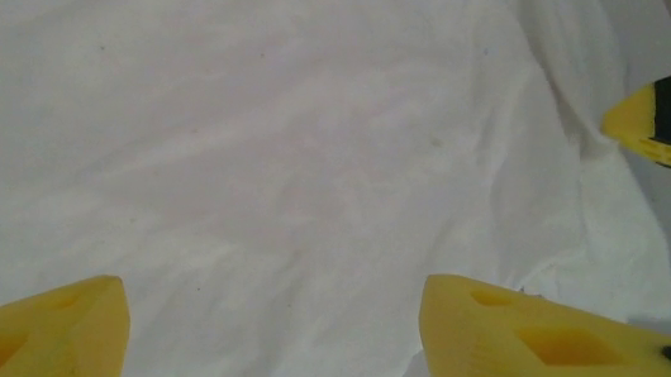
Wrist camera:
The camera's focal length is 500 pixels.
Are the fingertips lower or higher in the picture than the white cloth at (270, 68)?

lower

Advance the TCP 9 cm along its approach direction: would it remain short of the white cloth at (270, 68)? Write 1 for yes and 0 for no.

1

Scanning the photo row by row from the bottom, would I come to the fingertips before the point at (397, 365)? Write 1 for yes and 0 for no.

0

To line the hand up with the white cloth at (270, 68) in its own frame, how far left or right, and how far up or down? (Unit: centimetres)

0.1 cm left / 3.2 cm down

